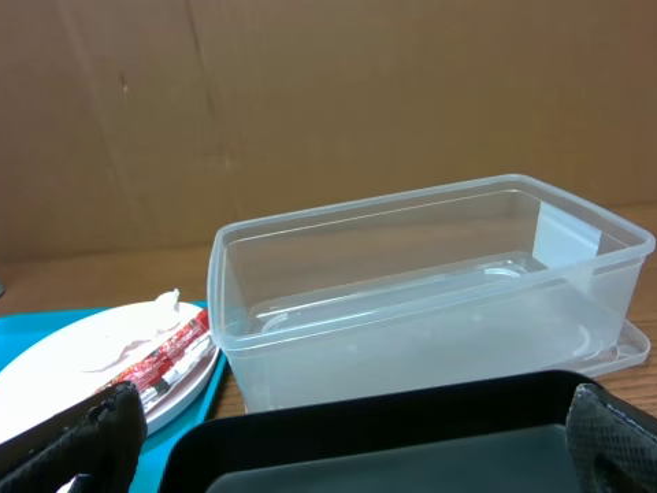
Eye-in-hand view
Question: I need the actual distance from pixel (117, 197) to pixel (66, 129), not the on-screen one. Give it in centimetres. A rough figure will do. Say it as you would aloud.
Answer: Ten centimetres

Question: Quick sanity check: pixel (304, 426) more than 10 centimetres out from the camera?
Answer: Yes

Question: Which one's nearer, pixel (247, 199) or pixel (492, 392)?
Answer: Pixel (492, 392)

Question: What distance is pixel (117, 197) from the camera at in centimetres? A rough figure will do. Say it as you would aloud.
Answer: Sixty-three centimetres

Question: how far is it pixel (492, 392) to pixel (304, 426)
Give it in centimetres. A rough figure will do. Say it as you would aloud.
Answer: Twelve centimetres

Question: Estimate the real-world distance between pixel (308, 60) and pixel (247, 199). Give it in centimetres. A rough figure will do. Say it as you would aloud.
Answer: Twenty centimetres

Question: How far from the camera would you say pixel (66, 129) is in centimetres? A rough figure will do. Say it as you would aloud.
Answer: Fifty-eight centimetres

